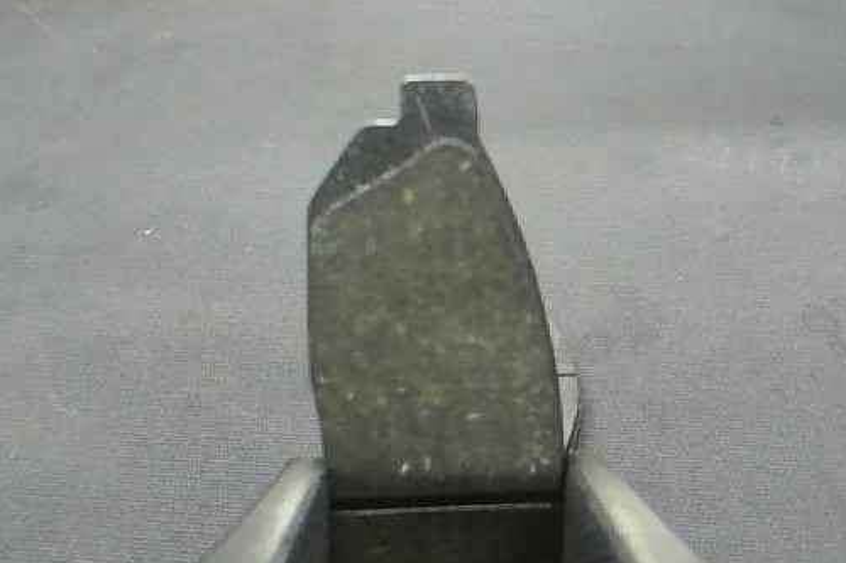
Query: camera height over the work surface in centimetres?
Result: It's 32.3cm up.
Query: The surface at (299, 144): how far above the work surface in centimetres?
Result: It's 0.0cm up.
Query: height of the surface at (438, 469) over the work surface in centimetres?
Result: Its height is 23.0cm.
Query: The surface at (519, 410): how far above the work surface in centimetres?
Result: It's 23.4cm up.
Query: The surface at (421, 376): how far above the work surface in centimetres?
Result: Its height is 23.9cm.
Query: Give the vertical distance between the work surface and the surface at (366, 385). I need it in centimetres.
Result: It's 23.9cm up.
